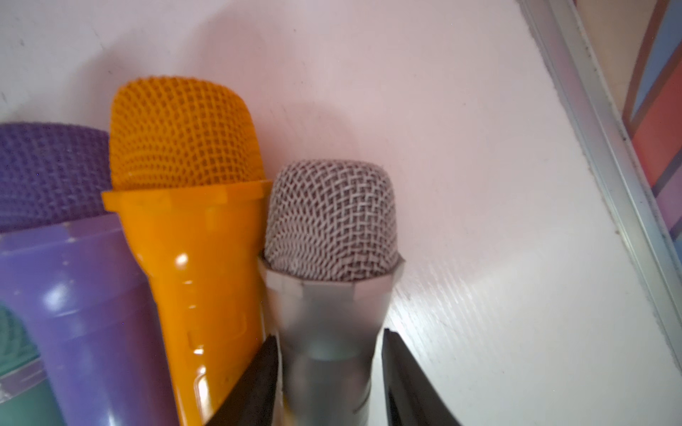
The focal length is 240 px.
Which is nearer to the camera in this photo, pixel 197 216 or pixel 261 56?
pixel 197 216

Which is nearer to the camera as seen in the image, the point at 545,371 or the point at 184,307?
the point at 184,307

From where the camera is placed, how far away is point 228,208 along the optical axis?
0.216ft

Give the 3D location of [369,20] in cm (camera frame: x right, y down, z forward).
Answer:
(1.6, -7.4, 9.9)

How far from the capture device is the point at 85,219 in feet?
0.219

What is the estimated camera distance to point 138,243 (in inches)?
2.51

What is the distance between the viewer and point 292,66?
0.331 feet

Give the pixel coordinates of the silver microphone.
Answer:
(326,228)

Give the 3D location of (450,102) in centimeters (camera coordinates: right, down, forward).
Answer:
(5.1, -4.4, 10.2)

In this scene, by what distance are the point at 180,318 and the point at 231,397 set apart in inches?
1.01

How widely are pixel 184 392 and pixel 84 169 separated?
0.070 m

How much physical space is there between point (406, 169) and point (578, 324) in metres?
0.106

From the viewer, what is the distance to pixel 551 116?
4.02 inches

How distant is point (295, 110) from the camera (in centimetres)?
10.3

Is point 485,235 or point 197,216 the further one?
point 485,235

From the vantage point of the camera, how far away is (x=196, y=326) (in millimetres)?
69

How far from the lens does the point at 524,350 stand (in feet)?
0.370

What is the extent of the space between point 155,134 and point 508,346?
16.1 centimetres
